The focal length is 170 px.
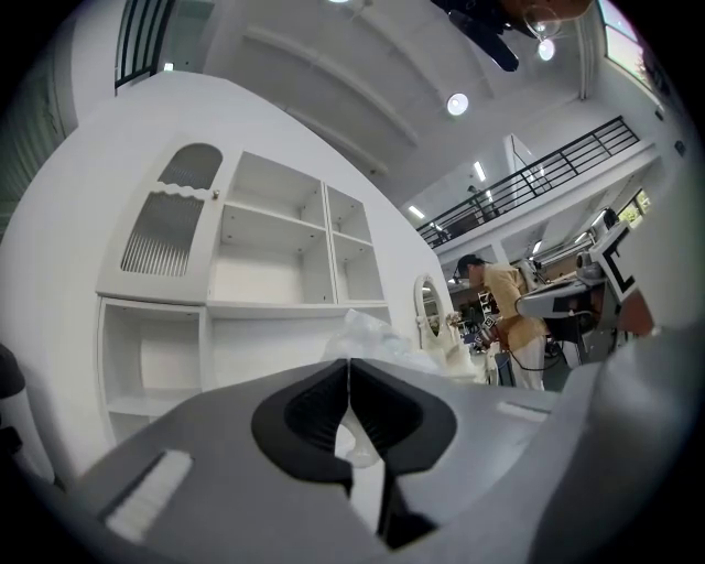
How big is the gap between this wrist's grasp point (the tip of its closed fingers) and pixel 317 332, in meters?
0.707

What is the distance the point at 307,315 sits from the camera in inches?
26.81

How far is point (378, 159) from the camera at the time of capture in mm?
4866

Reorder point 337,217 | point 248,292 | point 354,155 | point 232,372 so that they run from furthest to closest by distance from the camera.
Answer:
point 354,155 → point 337,217 → point 248,292 → point 232,372

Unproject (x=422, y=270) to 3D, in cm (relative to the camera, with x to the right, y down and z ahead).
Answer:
(86.1, -9.5, 185.9)

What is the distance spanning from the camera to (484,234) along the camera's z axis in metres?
3.370

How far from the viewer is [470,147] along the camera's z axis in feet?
11.411

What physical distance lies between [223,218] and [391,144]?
5960 millimetres

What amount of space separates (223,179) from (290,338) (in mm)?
666

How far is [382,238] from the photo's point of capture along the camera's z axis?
1.473m

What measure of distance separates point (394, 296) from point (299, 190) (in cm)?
99.9

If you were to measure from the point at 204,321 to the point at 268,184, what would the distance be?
0.697 metres

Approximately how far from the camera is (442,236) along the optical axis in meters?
4.537

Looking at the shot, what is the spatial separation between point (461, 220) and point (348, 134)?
416.9cm

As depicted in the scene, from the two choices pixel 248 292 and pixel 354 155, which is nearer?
pixel 248 292

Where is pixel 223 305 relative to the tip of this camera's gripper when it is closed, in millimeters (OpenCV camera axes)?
(-327, 16, 247)

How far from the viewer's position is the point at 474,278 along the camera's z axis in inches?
45.65

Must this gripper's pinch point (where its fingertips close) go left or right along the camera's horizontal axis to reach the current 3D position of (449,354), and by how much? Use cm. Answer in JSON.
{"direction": "right", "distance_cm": 92.3}

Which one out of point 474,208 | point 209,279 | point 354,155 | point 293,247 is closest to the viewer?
point 209,279

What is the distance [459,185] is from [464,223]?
4.658 ft

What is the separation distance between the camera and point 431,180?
15.081 ft

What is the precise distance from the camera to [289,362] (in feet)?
2.062

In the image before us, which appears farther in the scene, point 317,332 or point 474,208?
point 474,208

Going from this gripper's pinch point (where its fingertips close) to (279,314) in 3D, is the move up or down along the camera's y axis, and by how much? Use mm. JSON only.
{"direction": "down", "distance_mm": 77}

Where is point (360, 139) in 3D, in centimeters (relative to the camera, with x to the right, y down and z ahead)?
(34.7, -426.6, 419.1)

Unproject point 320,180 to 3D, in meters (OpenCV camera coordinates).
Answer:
(-0.148, -0.496, 0.756)

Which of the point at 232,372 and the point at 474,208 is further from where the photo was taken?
the point at 474,208
